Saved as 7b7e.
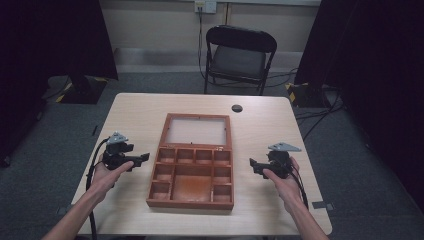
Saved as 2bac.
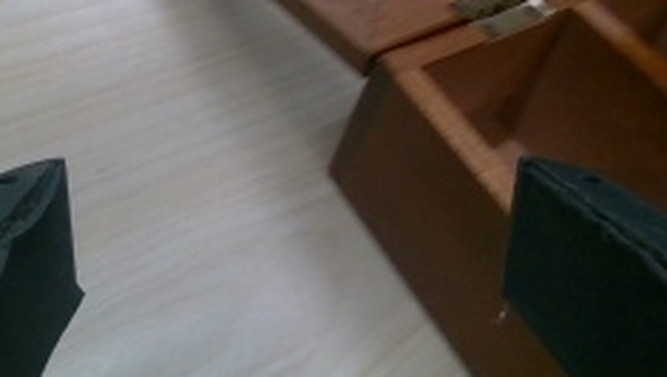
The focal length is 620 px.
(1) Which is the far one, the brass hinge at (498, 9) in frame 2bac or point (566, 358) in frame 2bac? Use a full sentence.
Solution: Looking at the brass hinge at (498, 9) in frame 2bac and point (566, 358) in frame 2bac, the one further back is the brass hinge at (498, 9) in frame 2bac.
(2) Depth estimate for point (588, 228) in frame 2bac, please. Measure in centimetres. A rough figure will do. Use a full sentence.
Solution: The distance between the lens and point (588, 228) in frame 2bac is 8 centimetres.
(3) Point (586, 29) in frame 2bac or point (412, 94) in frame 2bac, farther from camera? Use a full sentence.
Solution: Of point (586, 29) in frame 2bac and point (412, 94) in frame 2bac, the one sitting further away is point (586, 29) in frame 2bac.
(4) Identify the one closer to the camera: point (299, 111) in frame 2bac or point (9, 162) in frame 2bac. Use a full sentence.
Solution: Checking point (299, 111) in frame 2bac against point (9, 162) in frame 2bac, the one with less depth is point (9, 162) in frame 2bac.
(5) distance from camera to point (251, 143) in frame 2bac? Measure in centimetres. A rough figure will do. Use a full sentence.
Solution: Along the camera's viewing axis, point (251, 143) in frame 2bac is 19 centimetres out.
